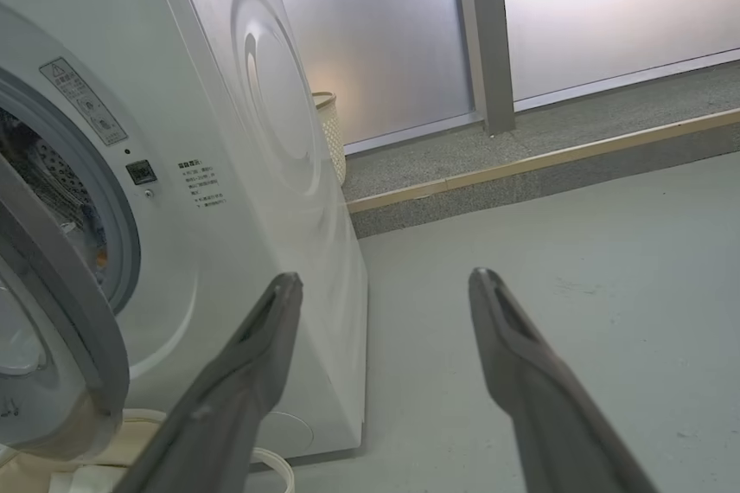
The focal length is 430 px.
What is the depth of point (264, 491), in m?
0.626
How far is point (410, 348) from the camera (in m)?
0.833
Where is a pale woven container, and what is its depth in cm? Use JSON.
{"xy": [328, 100], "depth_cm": 113.7}
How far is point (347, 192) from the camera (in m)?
1.263
